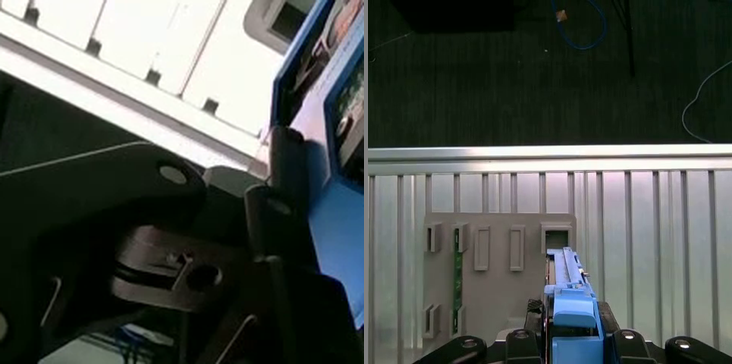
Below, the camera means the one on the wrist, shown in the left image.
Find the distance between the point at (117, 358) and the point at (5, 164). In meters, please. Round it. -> It's about 0.48 meters.
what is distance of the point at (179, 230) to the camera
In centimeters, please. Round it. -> Maybe 11 centimeters.
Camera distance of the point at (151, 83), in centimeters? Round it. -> 43 centimeters from the camera.
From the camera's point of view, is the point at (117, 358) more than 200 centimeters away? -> no
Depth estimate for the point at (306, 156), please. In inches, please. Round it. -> It's about 6 inches away.
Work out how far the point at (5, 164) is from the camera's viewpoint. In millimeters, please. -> The point at (5, 164) sits about 1436 millimeters away.
